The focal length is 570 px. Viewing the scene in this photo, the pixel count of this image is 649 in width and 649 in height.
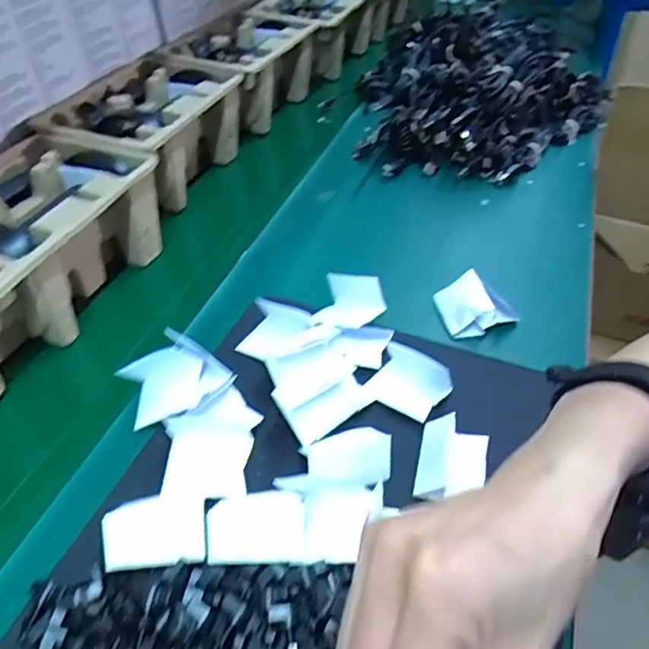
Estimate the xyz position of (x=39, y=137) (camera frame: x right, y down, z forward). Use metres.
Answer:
(-0.292, -0.191, 0.579)

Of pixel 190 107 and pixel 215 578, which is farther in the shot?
pixel 190 107

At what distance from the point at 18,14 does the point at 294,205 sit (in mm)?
335

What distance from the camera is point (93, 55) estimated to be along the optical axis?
2.200 ft

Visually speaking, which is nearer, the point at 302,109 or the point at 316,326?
the point at 316,326

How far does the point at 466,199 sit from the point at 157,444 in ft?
1.521

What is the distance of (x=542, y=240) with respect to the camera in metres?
0.655

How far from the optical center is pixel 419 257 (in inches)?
27.77

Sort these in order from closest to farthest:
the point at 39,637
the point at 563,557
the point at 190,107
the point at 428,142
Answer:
1. the point at 563,557
2. the point at 39,637
3. the point at 190,107
4. the point at 428,142

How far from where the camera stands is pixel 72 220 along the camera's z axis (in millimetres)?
463

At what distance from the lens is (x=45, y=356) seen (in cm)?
51.1

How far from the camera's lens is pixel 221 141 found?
74.3 centimetres

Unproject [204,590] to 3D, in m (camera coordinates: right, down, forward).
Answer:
(-0.072, 0.160, 0.339)

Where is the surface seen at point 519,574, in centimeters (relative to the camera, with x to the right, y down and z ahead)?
(6.2, 8.0, 18.1)

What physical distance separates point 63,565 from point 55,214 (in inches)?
10.66

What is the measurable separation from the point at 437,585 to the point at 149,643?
21.9 cm

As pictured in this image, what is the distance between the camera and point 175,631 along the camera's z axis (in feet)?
1.047

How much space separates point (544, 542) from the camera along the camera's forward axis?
0.632ft

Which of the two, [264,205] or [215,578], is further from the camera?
[264,205]

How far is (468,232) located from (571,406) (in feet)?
1.386

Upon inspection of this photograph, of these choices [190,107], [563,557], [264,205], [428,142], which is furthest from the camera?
[264,205]

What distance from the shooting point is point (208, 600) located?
1.105ft

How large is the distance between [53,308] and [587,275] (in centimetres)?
56.1
